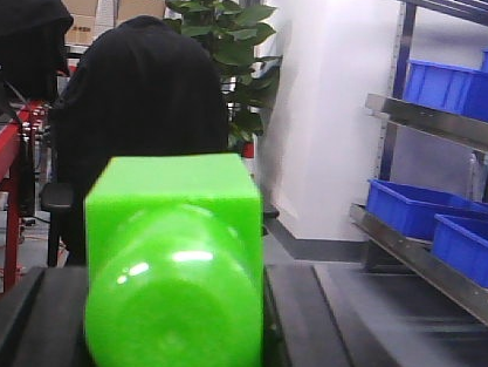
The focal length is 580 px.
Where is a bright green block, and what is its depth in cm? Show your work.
Location: (174, 223)
Endpoints: (88, 300), (261, 300)
Size in the image = 261 - 88 = 173 px
Physical size ~ 2.6 cm
Distance = focal length * physical size / size in the image = 580 * 2.6 / 173 = 8.7 cm
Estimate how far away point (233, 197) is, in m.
0.10
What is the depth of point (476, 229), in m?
2.21
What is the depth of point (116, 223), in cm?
9.6
